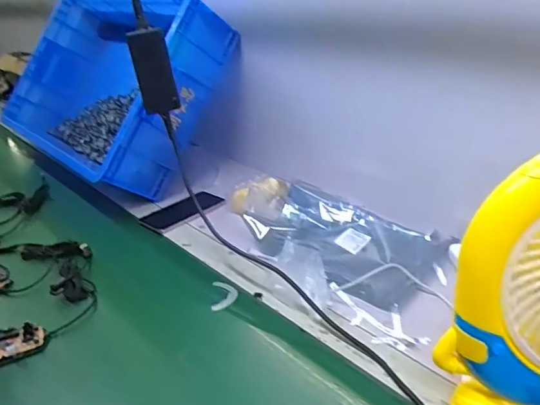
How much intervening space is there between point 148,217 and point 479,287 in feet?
2.033

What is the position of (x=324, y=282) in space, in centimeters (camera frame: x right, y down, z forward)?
(7.2, 10.5, 65.2)

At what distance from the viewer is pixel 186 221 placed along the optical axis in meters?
0.877

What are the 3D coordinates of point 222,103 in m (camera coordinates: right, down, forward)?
(-0.096, -0.201, 1.005)

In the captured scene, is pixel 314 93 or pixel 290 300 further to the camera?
pixel 314 93

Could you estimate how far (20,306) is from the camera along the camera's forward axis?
0.706 m

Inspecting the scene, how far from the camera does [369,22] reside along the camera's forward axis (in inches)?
41.14

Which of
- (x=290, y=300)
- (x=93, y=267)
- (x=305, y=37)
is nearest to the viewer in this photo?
(x=290, y=300)

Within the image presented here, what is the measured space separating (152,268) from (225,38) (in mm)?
479

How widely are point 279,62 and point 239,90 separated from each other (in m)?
0.107

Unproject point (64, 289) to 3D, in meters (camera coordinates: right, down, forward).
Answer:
(-0.295, 0.124, 0.711)

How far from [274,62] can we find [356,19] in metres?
0.195

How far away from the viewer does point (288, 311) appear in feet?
2.109

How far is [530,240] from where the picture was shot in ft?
1.327

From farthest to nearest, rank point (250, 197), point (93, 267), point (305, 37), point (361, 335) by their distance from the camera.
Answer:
1. point (305, 37)
2. point (250, 197)
3. point (93, 267)
4. point (361, 335)

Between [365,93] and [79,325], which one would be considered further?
[365,93]

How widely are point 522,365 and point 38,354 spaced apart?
54.4 centimetres

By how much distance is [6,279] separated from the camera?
0.745 meters

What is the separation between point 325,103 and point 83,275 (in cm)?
64.7

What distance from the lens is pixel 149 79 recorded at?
685mm

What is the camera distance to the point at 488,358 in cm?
44.3

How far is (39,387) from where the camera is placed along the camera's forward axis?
60.1 cm
